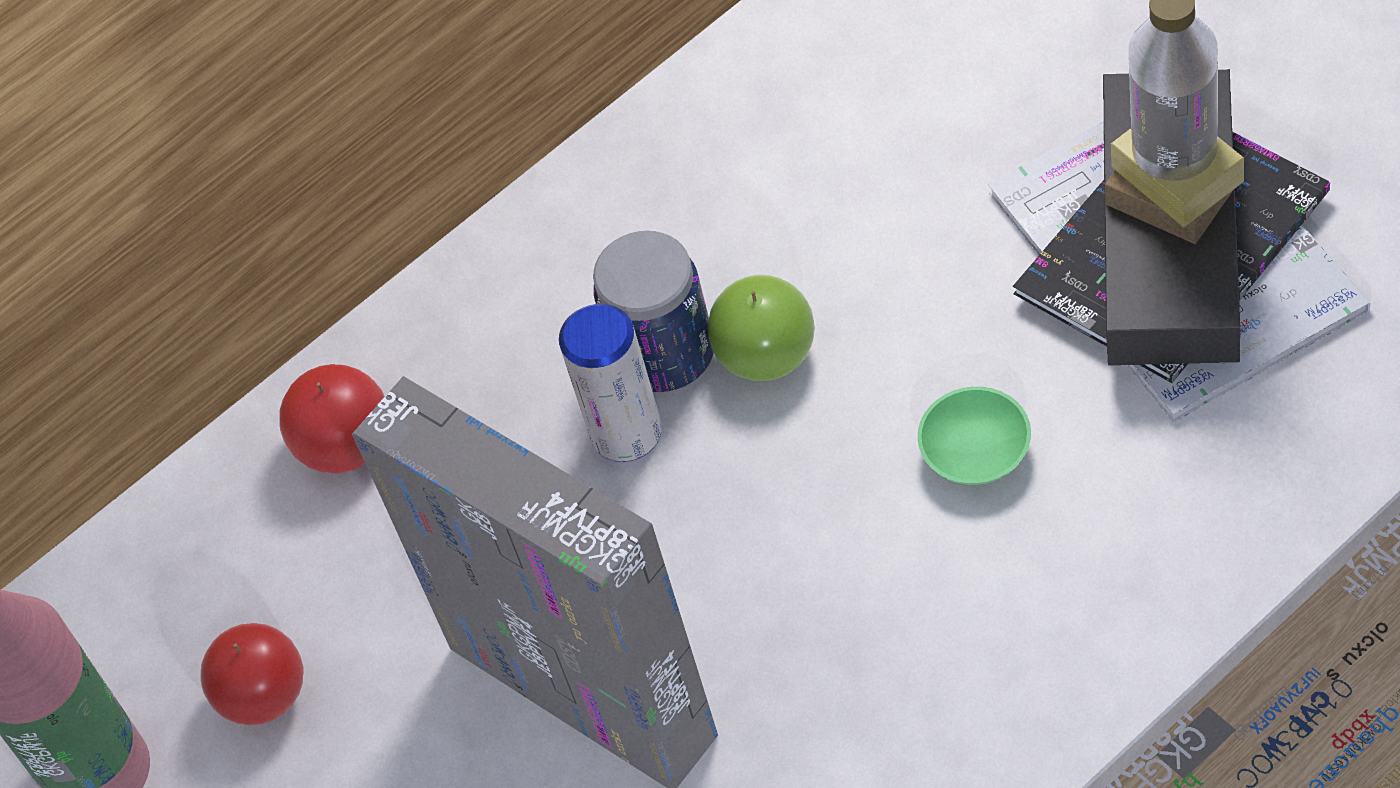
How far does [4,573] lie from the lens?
2721mm

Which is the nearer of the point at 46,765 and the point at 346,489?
the point at 46,765

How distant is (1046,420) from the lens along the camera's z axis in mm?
2136

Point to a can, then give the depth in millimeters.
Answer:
(610, 382), 2077 millimeters

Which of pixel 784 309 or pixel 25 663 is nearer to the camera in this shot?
pixel 25 663

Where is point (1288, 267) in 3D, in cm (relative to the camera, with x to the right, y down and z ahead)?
(42.6, -9.1, 216.3)

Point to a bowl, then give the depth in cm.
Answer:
[974, 435], 213.4 cm

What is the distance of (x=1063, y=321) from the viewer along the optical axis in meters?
2.164

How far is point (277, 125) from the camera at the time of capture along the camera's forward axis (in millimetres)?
2610

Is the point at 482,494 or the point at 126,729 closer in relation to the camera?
the point at 482,494

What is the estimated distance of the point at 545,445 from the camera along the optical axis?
7.173ft

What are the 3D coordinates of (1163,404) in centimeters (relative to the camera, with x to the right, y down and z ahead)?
(32.9, 0.7, 212.5)

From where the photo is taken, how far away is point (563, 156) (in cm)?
232.8

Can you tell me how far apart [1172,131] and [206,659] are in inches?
29.73

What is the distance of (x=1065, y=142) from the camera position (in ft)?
7.387

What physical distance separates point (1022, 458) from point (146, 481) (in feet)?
2.130

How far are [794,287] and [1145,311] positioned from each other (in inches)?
10.01

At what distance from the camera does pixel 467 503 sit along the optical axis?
1.824m

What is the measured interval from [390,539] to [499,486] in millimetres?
354
